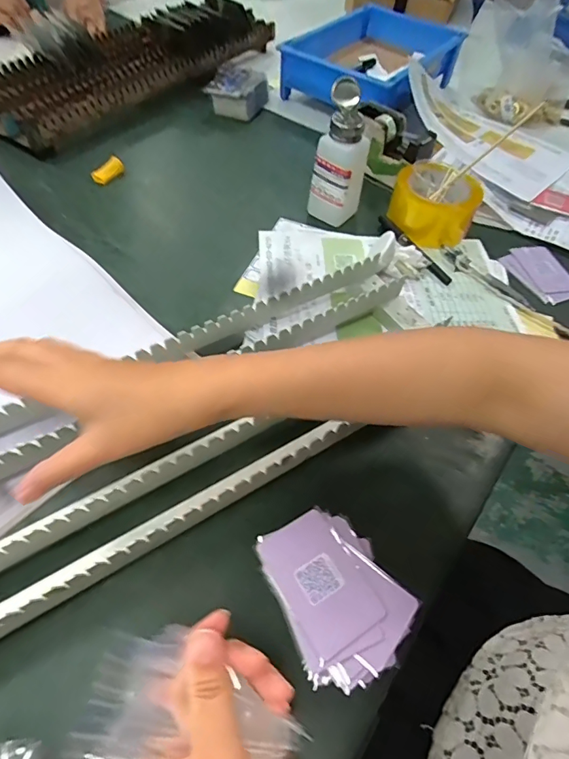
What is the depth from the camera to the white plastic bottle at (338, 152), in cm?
56.1
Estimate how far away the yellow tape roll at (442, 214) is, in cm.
59.6
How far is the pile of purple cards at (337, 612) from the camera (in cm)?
32.6
